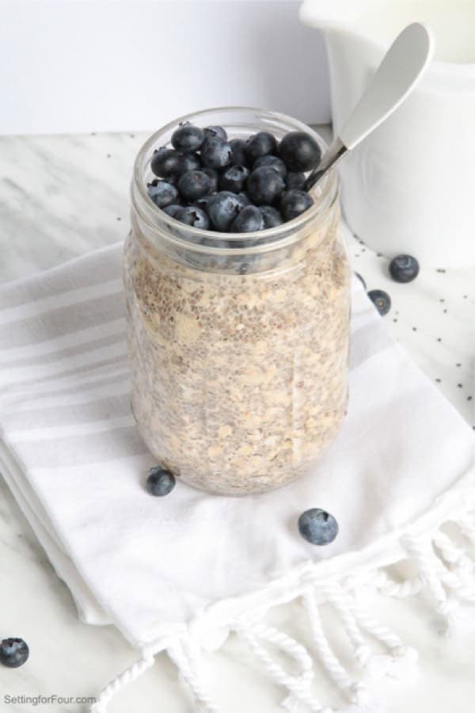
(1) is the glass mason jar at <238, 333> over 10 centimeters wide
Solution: No.
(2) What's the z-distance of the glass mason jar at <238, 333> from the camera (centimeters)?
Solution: 58.8 centimeters.
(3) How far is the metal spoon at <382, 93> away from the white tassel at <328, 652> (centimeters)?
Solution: 20.6 centimeters.
